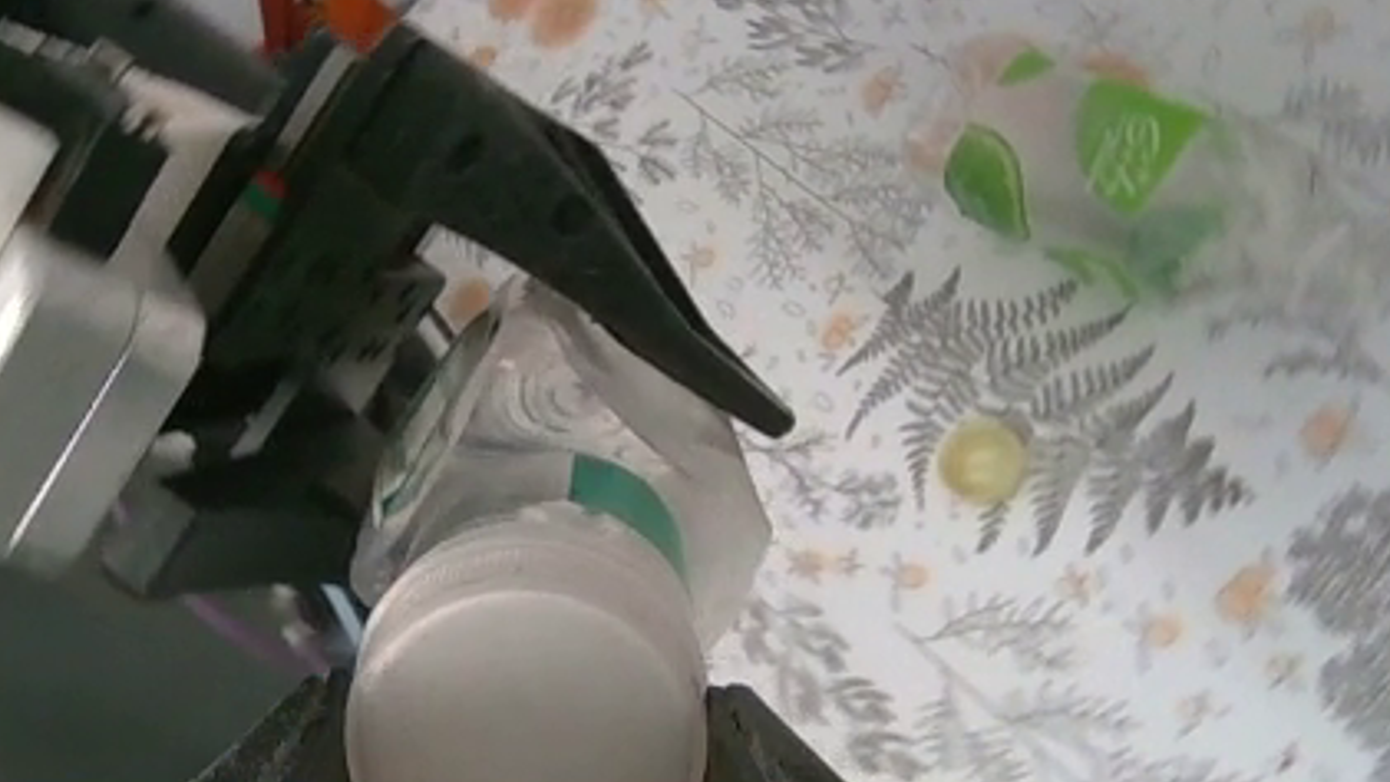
Query: In actual dimensions, is the loose yellowish cap seen at (985, 453) or the squat green-tinted bottle shorter in length?
Result: the loose yellowish cap
Query: For the white bottle cap seen at (523, 711) to end up at the squat green-tinted bottle, does it shift right or left?
Result: right
Query: Must the loose yellowish cap seen at (985, 453) go left or right to be in the horizontal centre of the picture?
Result: left
Query: To land on the loose yellowish cap seen at (985, 453), should the white bottle cap seen at (523, 711) move up or down on screen?
Result: up
Query: Against the white bottle cap seen at (523, 711) as a reference, what is the depth of the squat green-tinted bottle relative to the camera? Answer farther or closer.
Result: farther
Query: The loose yellowish cap seen at (985, 453) is staying where it is; to get the white bottle cap seen at (523, 711) there, must it go farther from the camera or closer to it?
Result: farther
